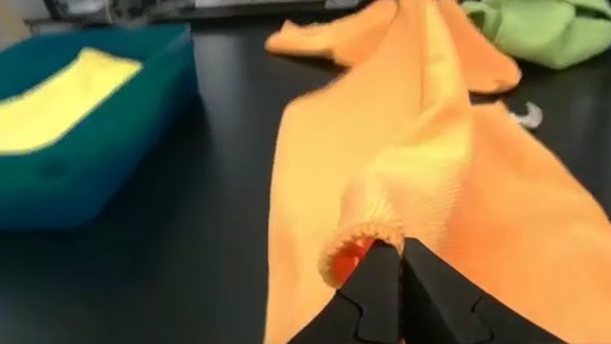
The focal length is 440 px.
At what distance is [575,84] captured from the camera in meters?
0.396

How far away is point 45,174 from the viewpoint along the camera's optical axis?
0.297 metres

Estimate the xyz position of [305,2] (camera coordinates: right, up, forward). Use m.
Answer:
(0.002, 0.274, 0.718)

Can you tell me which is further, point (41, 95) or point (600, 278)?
point (41, 95)

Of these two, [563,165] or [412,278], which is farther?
[563,165]

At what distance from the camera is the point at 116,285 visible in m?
0.272

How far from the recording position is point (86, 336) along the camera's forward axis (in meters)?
0.243

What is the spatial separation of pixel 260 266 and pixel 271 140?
0.150 m

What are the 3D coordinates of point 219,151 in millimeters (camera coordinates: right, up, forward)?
(-72, 17, 386)

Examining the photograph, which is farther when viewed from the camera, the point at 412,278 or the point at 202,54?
the point at 202,54

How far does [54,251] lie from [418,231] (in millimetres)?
271

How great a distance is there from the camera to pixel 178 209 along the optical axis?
32.5 cm

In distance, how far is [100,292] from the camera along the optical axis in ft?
0.883

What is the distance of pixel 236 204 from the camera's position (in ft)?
1.052

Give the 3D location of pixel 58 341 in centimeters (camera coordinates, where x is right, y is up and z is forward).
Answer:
(-12.9, -9.0, 24.4)

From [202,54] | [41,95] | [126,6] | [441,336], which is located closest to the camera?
[441,336]

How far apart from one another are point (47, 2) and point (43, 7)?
0.125 meters

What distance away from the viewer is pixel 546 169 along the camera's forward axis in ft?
0.944

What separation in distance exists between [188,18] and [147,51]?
0.274 m

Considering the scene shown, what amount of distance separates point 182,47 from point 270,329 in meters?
0.317

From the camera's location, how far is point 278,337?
21.5cm

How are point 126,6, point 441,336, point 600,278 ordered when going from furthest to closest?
point 126,6 → point 600,278 → point 441,336

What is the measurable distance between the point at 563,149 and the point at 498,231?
0.124 metres
